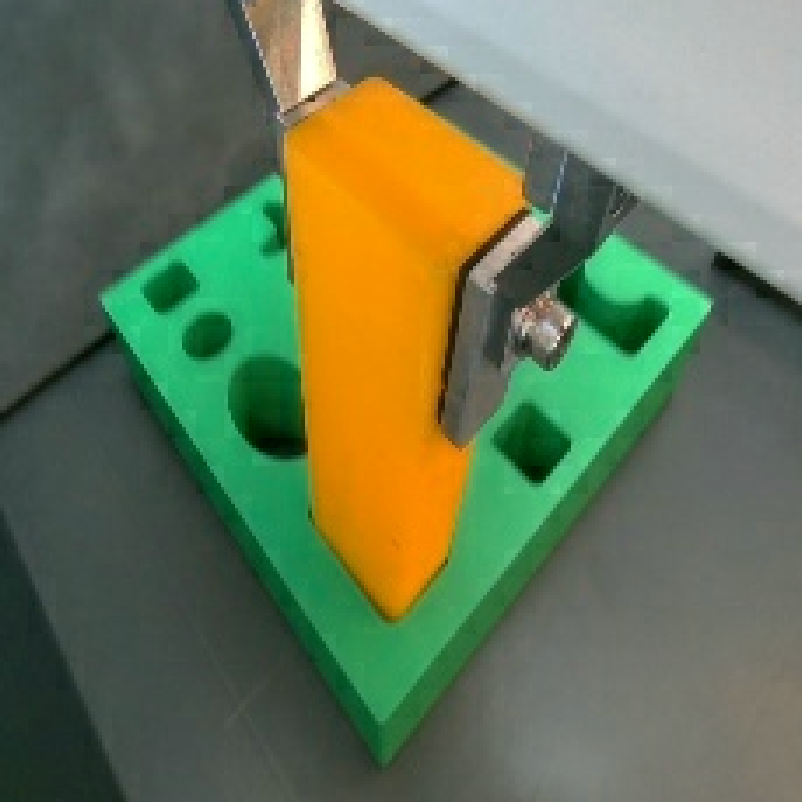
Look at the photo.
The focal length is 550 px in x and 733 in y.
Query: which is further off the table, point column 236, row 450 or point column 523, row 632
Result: point column 236, row 450
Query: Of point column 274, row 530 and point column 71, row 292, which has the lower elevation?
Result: point column 71, row 292
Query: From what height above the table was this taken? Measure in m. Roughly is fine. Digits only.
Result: 0.25
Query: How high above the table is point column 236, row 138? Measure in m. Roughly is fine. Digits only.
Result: 0.04
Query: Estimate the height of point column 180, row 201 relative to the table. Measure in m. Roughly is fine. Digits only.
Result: 0.03
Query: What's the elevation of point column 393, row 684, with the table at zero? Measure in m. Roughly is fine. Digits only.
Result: 0.05
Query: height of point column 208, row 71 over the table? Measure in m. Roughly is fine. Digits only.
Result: 0.07
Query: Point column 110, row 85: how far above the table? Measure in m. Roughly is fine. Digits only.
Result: 0.08
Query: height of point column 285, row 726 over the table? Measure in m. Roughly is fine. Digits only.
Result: 0.00
